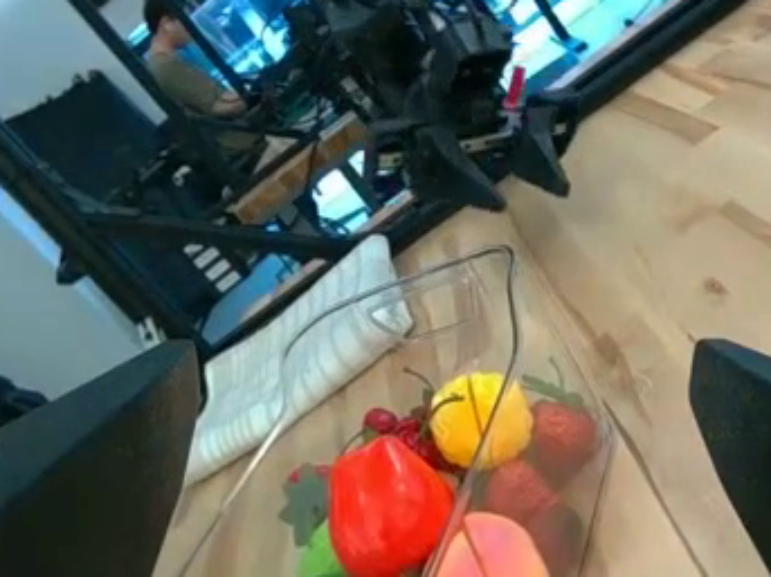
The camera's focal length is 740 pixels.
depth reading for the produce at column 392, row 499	31 cm
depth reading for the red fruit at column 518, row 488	33 cm
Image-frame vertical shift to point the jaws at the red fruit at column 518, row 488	down
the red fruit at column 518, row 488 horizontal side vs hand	right
